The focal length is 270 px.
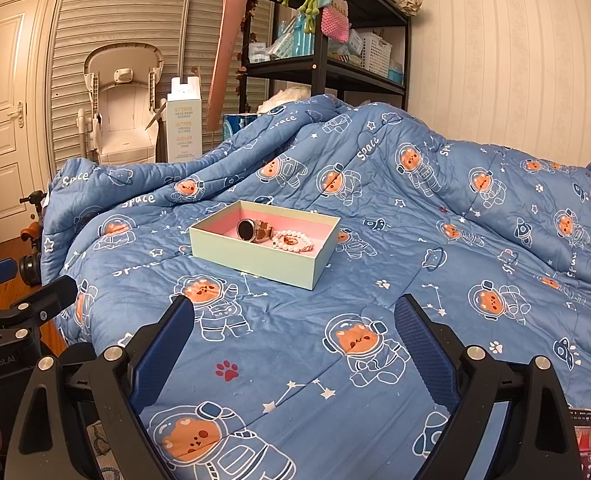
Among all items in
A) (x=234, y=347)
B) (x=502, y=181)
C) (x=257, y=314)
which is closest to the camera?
(x=234, y=347)

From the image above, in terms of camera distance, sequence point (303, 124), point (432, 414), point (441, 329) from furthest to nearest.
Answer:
point (303, 124) → point (432, 414) → point (441, 329)

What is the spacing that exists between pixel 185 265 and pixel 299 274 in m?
0.169

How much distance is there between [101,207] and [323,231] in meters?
0.441

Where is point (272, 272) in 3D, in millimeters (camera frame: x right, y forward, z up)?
(-30, 357, -43)

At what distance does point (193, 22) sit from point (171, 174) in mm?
1482

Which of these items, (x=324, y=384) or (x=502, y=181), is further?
(x=502, y=181)

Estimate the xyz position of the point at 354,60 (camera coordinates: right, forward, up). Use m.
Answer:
(0.244, 0.899, 0.721)

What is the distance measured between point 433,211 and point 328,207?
9.78 inches

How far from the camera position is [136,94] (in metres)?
1.179

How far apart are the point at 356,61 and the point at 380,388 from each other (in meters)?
1.113

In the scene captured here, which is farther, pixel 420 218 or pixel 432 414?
pixel 420 218

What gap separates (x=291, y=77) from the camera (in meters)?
1.094

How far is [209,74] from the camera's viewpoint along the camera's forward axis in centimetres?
149.3

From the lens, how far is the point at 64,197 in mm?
385

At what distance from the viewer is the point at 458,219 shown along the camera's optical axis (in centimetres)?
54.4

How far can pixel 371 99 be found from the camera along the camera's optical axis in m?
1.444

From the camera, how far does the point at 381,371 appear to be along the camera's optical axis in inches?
9.34

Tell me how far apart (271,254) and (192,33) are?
176.0cm

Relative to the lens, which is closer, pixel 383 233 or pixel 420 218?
pixel 383 233

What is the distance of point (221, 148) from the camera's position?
0.677 metres

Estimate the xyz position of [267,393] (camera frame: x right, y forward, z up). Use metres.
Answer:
(-0.024, 0.206, -0.133)

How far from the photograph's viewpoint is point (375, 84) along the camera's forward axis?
1049 millimetres
